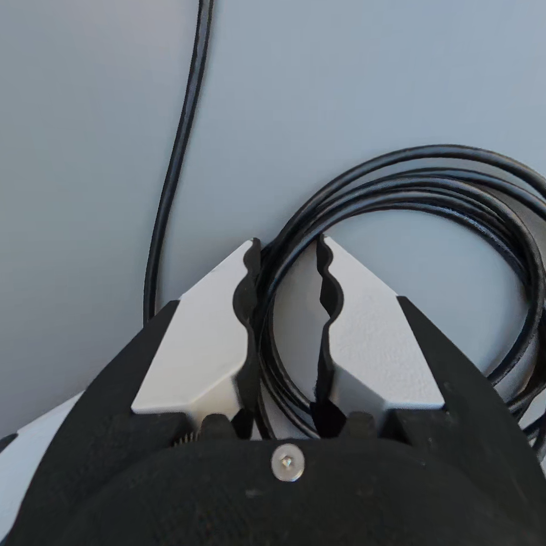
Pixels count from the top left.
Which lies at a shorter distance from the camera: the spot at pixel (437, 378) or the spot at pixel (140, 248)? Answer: Pretty sure it's the spot at pixel (437, 378).
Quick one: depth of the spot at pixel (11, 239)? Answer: Somewhere near 6.5 inches.
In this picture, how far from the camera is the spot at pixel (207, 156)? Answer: About 5.7 inches from the camera.
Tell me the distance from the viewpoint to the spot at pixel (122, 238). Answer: Close to 6.3 inches.
